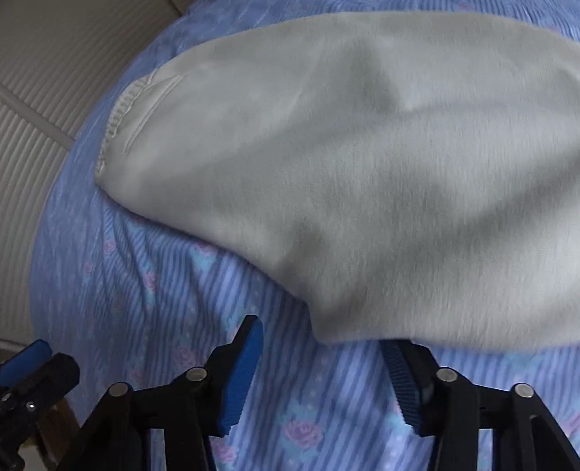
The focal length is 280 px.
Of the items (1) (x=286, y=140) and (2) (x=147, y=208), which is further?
(2) (x=147, y=208)

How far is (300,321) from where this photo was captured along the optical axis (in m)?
0.14

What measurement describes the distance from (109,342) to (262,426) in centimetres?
16.3

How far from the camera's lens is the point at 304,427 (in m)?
0.12

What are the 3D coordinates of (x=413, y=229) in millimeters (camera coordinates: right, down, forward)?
(54, -3, 113)

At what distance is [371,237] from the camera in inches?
4.76

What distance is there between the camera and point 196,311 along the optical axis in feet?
0.54

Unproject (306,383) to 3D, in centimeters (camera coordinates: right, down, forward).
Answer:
(0.7, 7.6, 12.9)

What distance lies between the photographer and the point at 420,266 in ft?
0.33

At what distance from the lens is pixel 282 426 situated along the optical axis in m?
0.13

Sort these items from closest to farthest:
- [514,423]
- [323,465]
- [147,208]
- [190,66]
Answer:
[514,423] < [323,465] < [147,208] < [190,66]

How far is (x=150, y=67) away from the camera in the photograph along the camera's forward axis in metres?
0.39

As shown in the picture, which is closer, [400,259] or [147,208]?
[400,259]

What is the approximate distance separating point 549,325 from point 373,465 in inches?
4.22

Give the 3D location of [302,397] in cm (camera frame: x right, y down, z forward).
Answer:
(0.4, 8.4, 12.7)

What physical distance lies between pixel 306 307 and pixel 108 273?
20.1 cm

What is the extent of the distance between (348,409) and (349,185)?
111mm

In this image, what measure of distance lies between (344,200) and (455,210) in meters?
0.05

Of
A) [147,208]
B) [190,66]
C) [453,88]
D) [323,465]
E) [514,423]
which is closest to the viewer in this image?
[514,423]

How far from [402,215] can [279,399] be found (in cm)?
11.4

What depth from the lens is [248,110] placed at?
18.7 centimetres

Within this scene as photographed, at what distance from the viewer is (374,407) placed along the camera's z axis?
110 mm

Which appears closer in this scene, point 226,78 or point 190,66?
point 226,78
